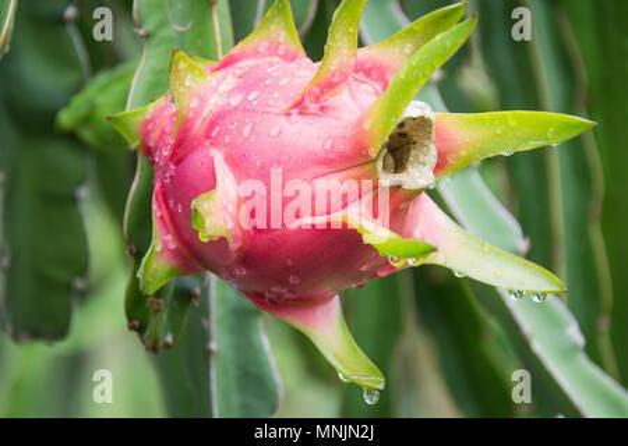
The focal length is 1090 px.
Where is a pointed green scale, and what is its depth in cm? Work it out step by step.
Pixel: (498, 134)
Opposite edges: (437, 144), (593, 123)
Size in the image = sqrt((593 - 437)^2 + (144 - 123)^2) = 157 px
True size: about 4.8 cm
Distance from the camera = focal length * true size / size in the image = 1090 * 4.8 / 157 = 33.3 cm
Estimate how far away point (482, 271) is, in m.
0.34
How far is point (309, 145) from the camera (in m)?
0.32
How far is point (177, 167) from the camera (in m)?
0.34
